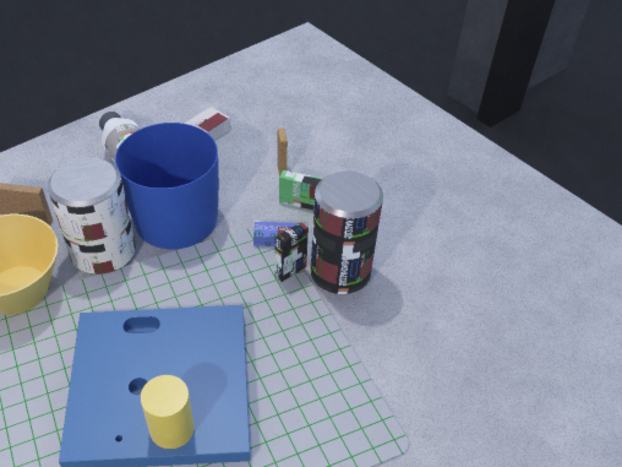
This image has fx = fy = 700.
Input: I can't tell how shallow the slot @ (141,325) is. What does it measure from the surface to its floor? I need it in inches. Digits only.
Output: 0.5
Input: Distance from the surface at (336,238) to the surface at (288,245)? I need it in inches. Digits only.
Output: 2.3
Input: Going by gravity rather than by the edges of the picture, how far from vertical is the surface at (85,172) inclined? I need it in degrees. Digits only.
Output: 90
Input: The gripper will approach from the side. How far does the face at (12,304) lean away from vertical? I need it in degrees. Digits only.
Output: 23
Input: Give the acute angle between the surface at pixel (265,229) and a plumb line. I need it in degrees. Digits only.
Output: 89
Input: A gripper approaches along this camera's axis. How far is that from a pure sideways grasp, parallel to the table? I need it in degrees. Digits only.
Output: 46
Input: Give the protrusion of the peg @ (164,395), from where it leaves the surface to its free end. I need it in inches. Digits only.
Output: 2.2
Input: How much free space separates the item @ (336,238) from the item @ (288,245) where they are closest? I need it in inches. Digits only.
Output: 0.2
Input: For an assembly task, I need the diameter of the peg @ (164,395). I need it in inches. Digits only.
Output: 1.6
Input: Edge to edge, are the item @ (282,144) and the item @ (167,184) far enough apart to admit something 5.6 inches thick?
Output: nope
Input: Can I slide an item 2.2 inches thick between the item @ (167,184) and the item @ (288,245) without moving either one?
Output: yep
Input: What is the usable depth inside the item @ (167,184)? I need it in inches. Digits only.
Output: 3.7
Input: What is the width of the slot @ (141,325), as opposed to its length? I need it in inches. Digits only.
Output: 0.8
